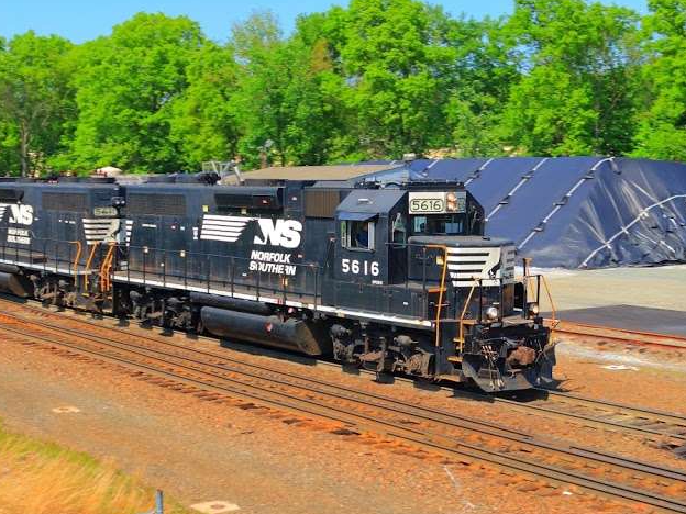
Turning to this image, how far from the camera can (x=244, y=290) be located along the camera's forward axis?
22.8 meters

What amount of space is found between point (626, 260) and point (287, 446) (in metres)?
31.1

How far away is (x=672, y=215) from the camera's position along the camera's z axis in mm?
46251

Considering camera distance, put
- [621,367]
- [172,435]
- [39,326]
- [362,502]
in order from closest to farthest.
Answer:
[362,502], [172,435], [621,367], [39,326]

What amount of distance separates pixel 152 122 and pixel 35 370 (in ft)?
145

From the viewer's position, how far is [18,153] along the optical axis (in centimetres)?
7644

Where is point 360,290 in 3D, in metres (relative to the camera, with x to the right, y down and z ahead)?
(0.35, 0.71, 19.50)

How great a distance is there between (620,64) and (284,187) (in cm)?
4594

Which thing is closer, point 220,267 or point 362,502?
point 362,502

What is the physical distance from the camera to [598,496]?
13138 mm

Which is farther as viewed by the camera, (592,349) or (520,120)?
(520,120)

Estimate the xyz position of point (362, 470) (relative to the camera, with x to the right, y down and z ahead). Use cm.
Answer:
(29, 329, 1425)

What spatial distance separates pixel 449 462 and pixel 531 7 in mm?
52229

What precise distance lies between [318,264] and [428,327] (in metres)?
3.61

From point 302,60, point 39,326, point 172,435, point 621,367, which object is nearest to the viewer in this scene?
point 172,435

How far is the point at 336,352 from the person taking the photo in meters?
20.7

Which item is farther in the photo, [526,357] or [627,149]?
[627,149]

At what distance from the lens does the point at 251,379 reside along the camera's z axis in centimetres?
2040

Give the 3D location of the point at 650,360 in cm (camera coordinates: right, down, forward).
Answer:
(756, 256, 2320)

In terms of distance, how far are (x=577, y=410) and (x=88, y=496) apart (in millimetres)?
9769

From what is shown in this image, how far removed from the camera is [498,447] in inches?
601

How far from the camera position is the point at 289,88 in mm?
55443

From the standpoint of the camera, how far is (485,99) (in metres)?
67.5
